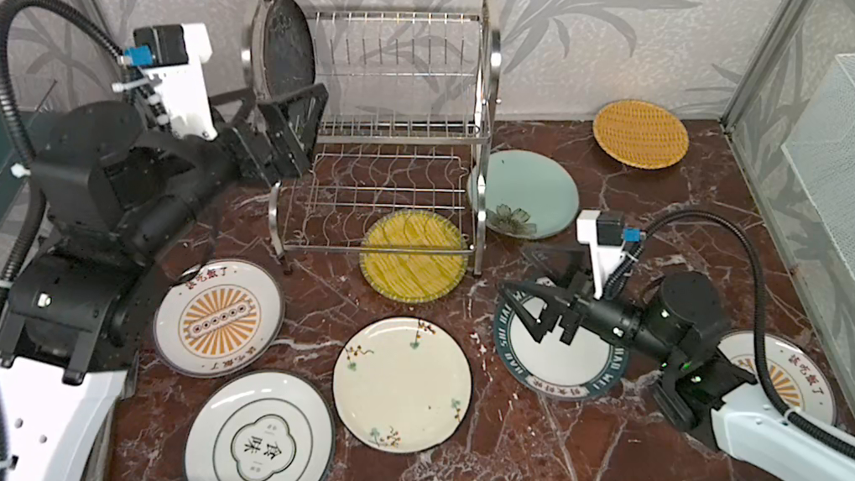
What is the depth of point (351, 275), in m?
1.025
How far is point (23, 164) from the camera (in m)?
0.381
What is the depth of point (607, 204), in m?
1.119
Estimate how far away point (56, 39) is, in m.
0.999
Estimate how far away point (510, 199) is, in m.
1.116
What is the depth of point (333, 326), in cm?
96.7
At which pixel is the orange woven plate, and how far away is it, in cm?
(644, 137), 121.5 cm
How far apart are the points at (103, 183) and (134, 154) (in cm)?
2.6
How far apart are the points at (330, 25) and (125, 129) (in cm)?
76.7
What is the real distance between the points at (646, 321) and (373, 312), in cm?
45.8
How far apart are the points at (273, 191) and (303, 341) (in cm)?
23.5
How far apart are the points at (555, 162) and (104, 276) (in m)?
0.887
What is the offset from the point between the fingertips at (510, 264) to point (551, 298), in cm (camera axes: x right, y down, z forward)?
3.0, 2.3, -8.7
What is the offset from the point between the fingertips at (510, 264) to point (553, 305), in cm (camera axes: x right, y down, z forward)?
3.1, 3.0, -8.8
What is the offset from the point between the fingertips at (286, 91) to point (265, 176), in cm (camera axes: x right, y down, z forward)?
-0.1, 7.9, -7.8
